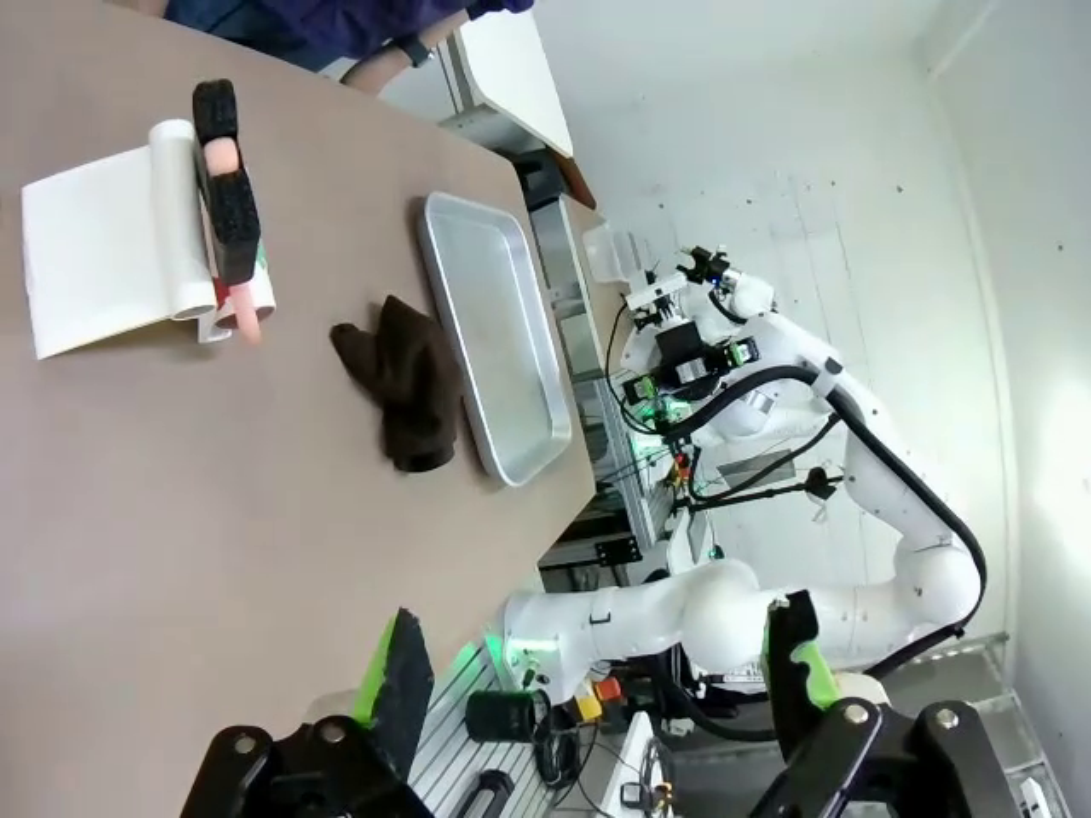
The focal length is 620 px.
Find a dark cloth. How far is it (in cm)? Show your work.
Position in the image: (406, 367)
Edge pixels: (379, 320), (447, 459)
Span in pixels = √((447 - 379)² + (459 - 320)²) = 155 px
True span ≈ 14.4 cm
Distance from the camera = focal length × true span / span in pixels = 620 × 14.4 / 155 = 57.6 cm
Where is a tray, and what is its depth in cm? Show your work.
Position in the image: (479, 263)
Edge pixels: (463, 199), (533, 475)
Span in pixels = √((533 - 463)² + (475 - 199)²) = 285 px
True span ≈ 36.6 cm
Distance from the camera = focal length × true span / span in pixels = 620 × 36.6 / 285 = 79.6 cm
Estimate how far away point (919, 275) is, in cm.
309.4
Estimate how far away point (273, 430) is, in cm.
42.3
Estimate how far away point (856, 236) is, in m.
3.22
